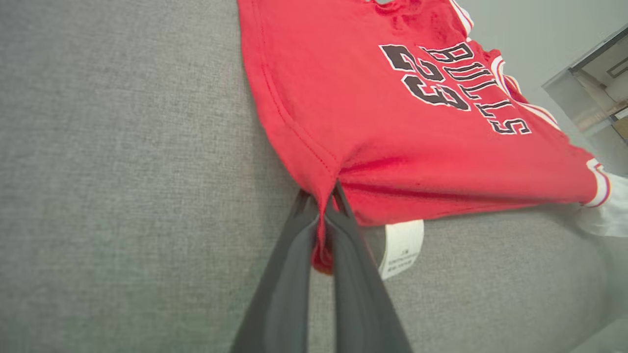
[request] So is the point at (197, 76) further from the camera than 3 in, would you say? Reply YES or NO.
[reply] YES
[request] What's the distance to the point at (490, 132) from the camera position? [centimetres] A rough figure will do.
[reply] 23 cm
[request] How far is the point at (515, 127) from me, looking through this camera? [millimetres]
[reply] 253 mm
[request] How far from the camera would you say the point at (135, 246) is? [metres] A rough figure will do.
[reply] 0.10 m
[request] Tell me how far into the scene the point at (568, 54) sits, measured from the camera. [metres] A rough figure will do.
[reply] 0.87 m
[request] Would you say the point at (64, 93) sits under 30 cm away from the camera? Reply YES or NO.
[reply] YES
